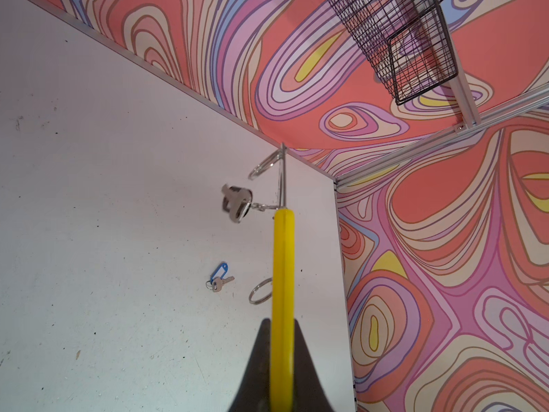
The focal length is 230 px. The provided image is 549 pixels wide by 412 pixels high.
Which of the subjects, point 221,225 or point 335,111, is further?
point 335,111

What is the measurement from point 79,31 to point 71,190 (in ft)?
0.991

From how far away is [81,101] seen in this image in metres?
0.396

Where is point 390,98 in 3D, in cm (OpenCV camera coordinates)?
(31.1, -27.0, 61.0)

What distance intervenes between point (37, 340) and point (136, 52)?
0.512 meters

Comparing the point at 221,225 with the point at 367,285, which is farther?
the point at 367,285

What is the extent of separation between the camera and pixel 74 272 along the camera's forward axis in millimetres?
335

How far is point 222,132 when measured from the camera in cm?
59.1

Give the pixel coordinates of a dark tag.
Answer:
[236, 203]

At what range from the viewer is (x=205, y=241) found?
18.90 inches

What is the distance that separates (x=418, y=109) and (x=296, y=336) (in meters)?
0.749

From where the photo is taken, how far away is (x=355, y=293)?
805mm

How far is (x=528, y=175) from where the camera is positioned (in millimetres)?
549

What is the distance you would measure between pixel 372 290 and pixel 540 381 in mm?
374

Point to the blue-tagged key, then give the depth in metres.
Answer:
(220, 274), 0.482 metres

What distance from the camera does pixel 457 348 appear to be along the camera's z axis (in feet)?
1.871

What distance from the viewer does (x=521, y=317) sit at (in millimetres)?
503

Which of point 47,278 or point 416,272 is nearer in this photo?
point 47,278

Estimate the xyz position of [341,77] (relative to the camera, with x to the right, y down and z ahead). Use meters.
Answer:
(0.165, -0.296, 0.561)
